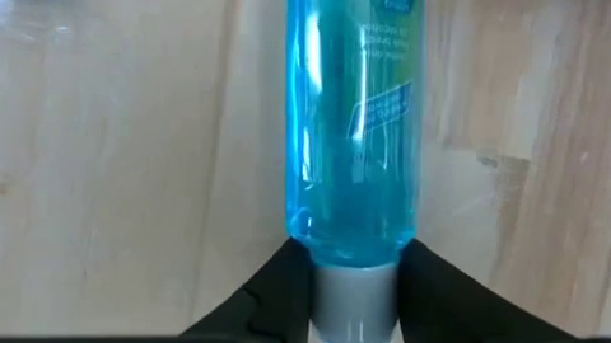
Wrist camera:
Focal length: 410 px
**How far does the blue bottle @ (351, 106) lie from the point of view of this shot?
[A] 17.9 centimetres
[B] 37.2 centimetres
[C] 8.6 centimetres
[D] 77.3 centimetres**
C

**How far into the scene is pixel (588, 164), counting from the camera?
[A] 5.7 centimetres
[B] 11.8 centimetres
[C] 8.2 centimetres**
B

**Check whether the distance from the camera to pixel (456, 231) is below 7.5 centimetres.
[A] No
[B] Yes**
A

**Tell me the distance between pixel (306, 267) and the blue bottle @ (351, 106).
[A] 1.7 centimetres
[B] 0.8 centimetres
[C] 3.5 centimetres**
C

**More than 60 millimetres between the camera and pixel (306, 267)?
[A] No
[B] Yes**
B

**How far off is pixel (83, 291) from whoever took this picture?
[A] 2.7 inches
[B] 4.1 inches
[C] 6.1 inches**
B

